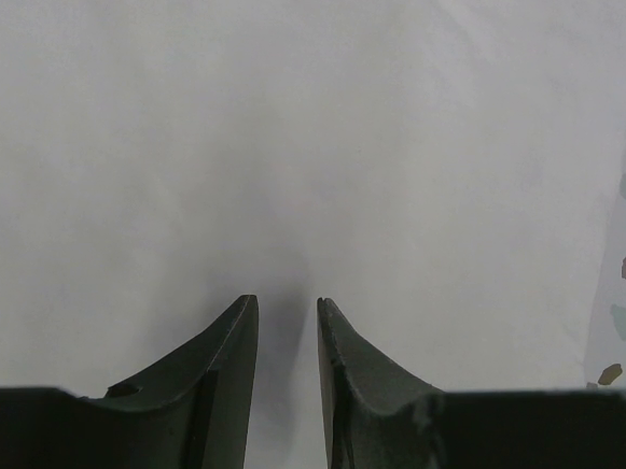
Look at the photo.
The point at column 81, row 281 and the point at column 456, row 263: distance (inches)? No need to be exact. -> 6 inches
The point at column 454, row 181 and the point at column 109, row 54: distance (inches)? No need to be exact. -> 6 inches
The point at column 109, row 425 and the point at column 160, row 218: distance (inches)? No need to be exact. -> 5 inches
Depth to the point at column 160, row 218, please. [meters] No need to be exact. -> 0.15 meters
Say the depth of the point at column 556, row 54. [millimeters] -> 181 millimeters
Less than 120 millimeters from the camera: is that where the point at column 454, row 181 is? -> no
